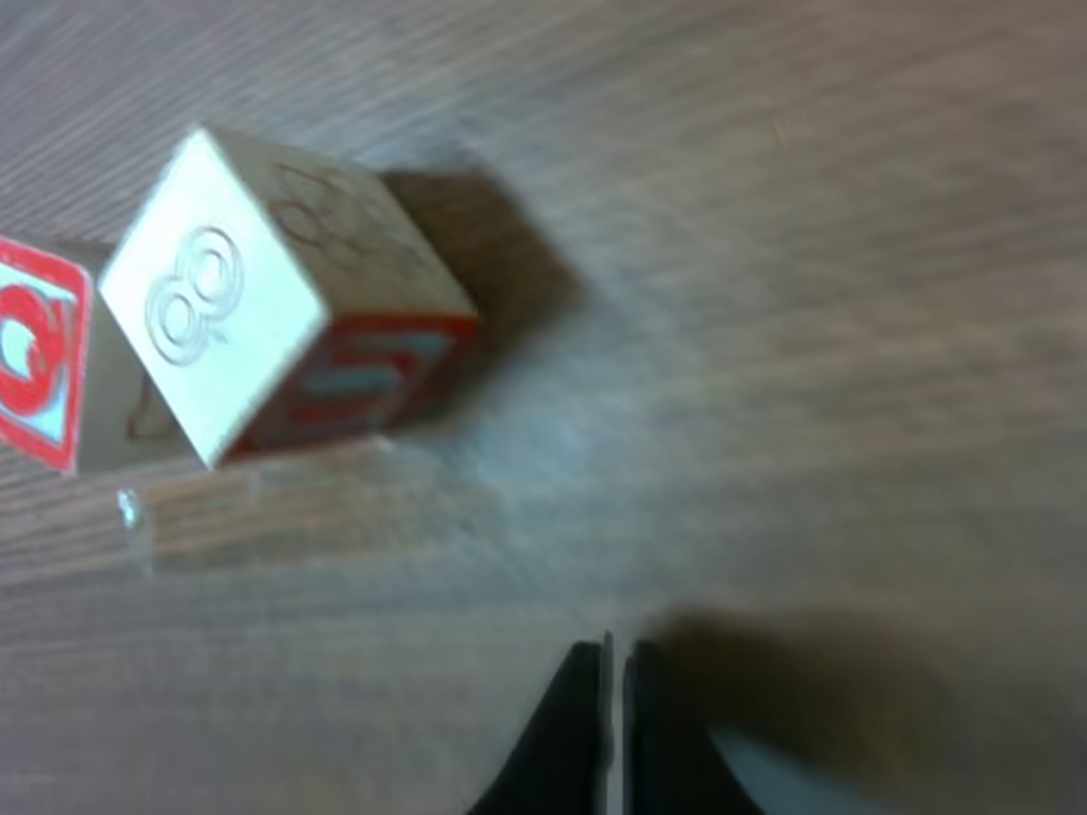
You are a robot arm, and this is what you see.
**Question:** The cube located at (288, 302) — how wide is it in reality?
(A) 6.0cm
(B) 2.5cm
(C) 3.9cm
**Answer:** C

